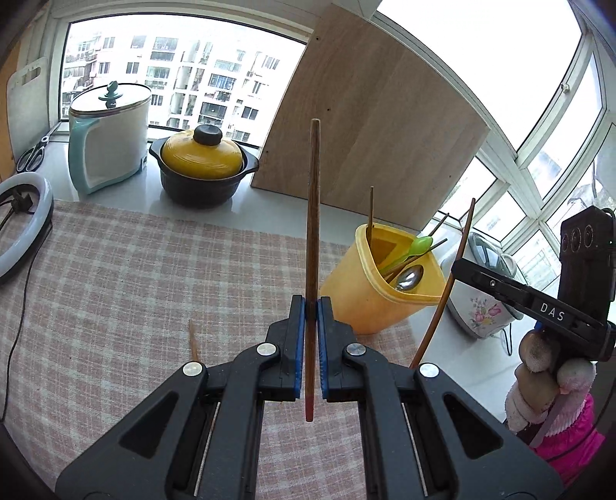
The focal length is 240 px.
**what is distance of point <471, 259> to the camera**
Its depth is about 0.450 meters.

**Estimate the camera's range to point <273, 65>.**
Point <273, 65> sits about 0.410 meters away.

**distance point <190, 70> and point <391, 342>**
Roughly 0.685 meters in a straight line.

**how far is it point <193, 178> to point <273, 65>**
Approximately 0.324 meters.

**Which has more distance from the camera: point <391, 342> or point <193, 178>?**
It's point <391, 342>.

**How far is point <219, 65> from where the picture was taken?**
Depth: 0.382 meters.

**Which object, point <190, 70> or point <508, 253>, has more distance to the camera?**
My answer is point <508, 253>.

